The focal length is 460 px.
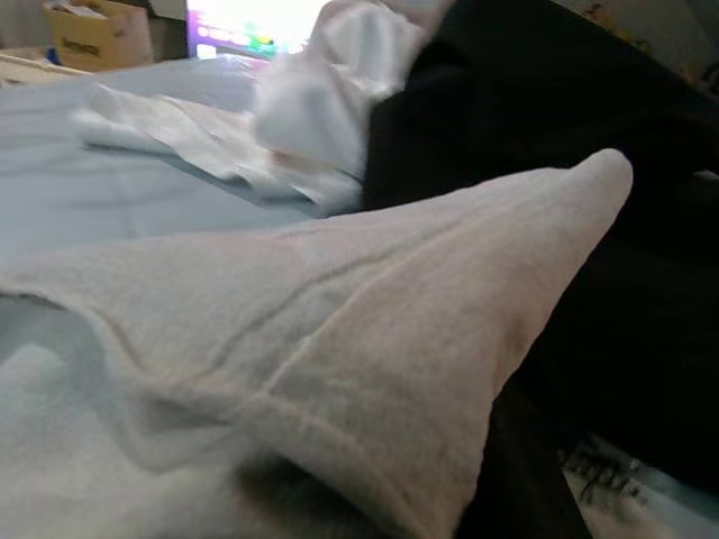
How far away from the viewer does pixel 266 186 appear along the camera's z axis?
22.2cm

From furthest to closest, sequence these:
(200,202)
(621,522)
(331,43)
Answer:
(331,43) > (200,202) > (621,522)

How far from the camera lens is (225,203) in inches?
8.25

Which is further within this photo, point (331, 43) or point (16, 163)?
point (331, 43)

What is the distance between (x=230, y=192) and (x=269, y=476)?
177mm

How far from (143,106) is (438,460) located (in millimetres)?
270

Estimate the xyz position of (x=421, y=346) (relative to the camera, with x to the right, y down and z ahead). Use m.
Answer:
(0.009, 0.013, 0.069)

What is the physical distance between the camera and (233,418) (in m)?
0.065

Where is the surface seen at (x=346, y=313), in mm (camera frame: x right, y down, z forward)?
(-2, 8, 69)

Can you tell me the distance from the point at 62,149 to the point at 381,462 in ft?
0.796

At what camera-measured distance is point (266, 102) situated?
225 mm

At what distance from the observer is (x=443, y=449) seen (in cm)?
6.7

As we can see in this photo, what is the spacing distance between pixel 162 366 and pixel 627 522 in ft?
0.388

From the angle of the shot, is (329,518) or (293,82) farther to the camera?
(293,82)

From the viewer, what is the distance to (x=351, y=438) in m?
0.063

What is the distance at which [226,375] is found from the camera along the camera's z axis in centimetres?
6.9

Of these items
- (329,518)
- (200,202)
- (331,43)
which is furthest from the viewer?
(331,43)

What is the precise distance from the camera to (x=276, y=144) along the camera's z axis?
0.230m

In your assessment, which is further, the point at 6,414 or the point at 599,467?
the point at 599,467

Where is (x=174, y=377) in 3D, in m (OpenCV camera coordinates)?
(-0.029, 0.018, 0.070)

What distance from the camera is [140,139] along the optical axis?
0.247 meters

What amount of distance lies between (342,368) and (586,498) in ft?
0.304

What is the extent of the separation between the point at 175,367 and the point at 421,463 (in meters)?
0.040
